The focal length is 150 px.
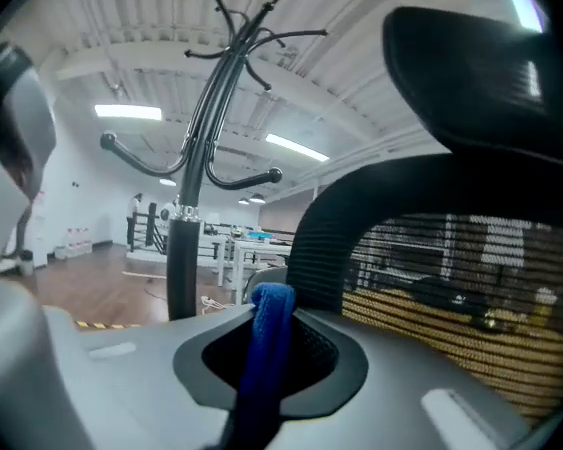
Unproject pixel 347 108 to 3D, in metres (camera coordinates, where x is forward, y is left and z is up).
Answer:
(1.910, -1.027, 1.790)

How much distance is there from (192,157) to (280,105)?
2.737m

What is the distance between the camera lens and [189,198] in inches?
7.96

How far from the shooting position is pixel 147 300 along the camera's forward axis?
130.9 cm

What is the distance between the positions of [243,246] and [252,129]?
8.468ft

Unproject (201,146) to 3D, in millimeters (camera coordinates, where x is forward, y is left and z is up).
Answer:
(204, 123, 124)

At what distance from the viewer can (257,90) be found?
6.069 ft

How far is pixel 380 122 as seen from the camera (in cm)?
209.4

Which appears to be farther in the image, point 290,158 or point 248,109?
point 290,158

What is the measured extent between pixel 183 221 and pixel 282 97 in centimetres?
217.0

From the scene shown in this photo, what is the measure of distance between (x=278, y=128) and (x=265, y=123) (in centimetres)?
28.6

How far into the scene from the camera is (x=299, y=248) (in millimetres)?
126

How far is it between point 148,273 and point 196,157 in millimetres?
2990

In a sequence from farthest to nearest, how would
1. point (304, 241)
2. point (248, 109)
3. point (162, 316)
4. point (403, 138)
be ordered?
point (248, 109), point (403, 138), point (162, 316), point (304, 241)

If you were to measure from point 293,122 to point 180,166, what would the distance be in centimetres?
304.2

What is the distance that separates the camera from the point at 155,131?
8.793 ft

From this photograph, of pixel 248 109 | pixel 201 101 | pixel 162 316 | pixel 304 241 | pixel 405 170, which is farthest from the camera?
pixel 248 109

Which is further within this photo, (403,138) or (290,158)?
(290,158)

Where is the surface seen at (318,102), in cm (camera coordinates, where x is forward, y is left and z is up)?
(167.8, -50.5, 162.5)

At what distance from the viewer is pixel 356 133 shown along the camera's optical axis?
6.934ft

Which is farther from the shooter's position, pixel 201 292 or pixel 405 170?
pixel 201 292

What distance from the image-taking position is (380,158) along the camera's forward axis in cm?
258.5

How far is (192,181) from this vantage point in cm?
20.3
